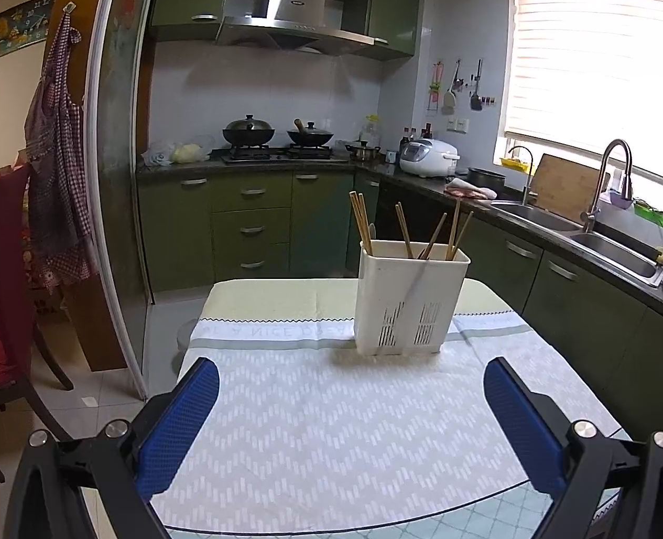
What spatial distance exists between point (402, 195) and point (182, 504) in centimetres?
151.3

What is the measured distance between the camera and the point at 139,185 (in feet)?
4.700

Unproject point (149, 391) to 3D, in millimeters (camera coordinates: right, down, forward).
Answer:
(-796, 520, 1163)

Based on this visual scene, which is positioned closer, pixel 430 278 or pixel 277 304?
pixel 430 278

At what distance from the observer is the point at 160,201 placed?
4.984ft

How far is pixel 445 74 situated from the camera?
5.784ft

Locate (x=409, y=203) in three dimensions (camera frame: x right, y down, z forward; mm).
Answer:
(371, -318, 1490)

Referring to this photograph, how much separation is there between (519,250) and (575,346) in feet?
1.241

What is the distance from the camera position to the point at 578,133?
3.694ft

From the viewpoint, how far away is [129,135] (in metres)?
1.310

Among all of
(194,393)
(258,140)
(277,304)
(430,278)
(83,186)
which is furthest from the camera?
(258,140)

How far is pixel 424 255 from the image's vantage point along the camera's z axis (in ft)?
1.362

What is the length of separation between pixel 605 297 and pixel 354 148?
1.812 m

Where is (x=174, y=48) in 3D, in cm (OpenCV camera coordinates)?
(-105.7, -144.8, 157.1)

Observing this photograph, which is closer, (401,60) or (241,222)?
(241,222)

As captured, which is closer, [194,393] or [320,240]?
[194,393]

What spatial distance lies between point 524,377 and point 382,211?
1.386 meters

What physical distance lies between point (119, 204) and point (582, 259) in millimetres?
1732

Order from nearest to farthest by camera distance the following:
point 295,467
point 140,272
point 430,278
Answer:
point 295,467 → point 430,278 → point 140,272

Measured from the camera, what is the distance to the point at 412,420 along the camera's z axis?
351 mm

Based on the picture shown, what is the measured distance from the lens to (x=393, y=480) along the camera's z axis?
275 mm

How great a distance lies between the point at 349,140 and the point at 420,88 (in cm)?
69.7

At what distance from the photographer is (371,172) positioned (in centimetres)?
176.2
